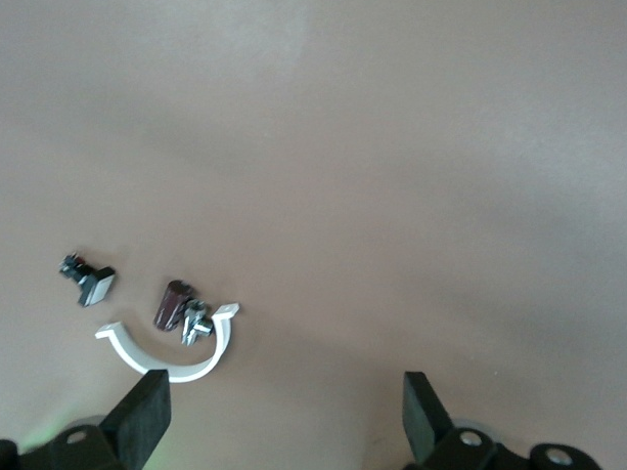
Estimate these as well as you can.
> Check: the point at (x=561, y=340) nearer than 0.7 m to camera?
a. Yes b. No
a
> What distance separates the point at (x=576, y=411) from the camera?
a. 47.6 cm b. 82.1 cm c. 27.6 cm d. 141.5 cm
a
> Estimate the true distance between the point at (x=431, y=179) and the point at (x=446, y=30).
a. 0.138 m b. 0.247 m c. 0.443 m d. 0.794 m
a
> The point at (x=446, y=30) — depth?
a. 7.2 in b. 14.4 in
b
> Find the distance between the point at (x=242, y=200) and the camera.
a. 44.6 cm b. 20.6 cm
a
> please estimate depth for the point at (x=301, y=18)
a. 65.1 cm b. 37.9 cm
b
